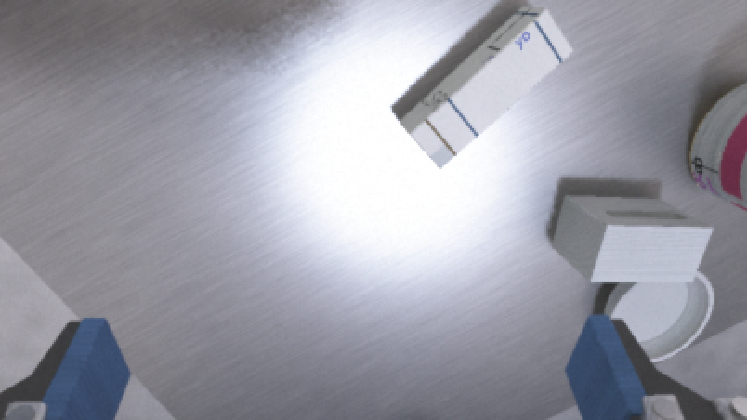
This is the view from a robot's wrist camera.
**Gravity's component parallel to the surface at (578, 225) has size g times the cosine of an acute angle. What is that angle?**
~0 deg

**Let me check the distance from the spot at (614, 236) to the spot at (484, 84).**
~111 millimeters

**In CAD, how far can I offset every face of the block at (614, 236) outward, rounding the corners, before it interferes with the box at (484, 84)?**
~81 millimeters

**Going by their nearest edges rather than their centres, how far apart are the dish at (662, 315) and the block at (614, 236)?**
~7 millimeters

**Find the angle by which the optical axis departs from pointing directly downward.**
~24 deg

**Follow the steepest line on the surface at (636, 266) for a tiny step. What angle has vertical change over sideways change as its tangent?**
~0 deg

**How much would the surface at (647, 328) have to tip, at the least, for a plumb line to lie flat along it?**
~89 deg

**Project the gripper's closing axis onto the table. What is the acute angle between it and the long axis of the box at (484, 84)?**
~43 deg

